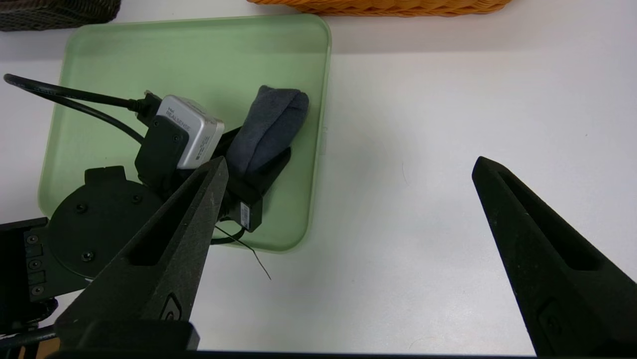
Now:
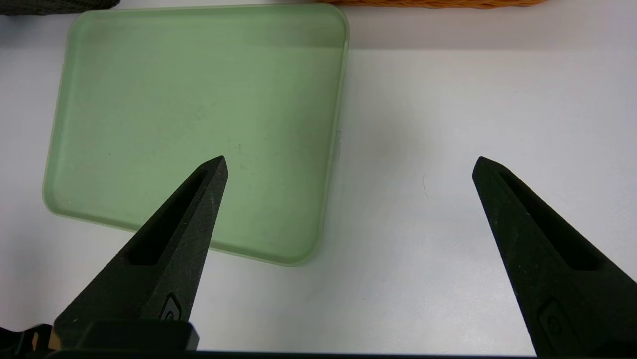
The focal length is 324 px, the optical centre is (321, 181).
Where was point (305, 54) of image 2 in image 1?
[292, 59]
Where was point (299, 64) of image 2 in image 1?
[286, 68]
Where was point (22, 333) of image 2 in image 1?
[8, 348]
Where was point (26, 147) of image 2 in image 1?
[21, 155]
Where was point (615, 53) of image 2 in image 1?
[562, 52]
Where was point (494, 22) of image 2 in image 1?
[459, 28]
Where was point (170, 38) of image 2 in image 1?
[165, 48]
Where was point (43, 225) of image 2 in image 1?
hidden
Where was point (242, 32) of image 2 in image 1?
[232, 41]
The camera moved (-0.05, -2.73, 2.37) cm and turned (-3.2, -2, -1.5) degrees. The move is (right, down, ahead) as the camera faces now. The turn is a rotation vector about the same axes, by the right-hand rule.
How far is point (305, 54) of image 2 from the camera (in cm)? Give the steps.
In image 1: (292, 59)
Lens distortion: small
With the camera's turn undone = (292, 59) rotated by (3.2, 2, 1.5) degrees = (306, 38)
Disparity in y = 38 - 54 = -16 px
Pixels from centre = 38 - 181 = -143 px
Depth = (focal length · move down - pixels from centre · move ahead) / disparity = (324 · (-2.73) - (-143) · 2.37) / (-16) = (-884.52 - (-338.91)) / (-16) = -545.61 / (-16) = 34.1 cm
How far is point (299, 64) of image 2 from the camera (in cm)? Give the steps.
In image 1: (286, 68)
Lens distortion: small
With the camera's turn undone = (286, 68) rotated by (3.2, 2, 1.5) degrees = (300, 47)
Disparity in y = 47 - 64 = -17 px
Pixels from centre = 47 - 181 = -134 px
Depth = (focal length · move down - pixels from centre · move ahead) / disparity = (324 · (-2.73) - (-134) · 2.37) / (-17) = (-884.52 - (-317.58)) / (-17) = -566.94 / (-17) = 33.3 cm
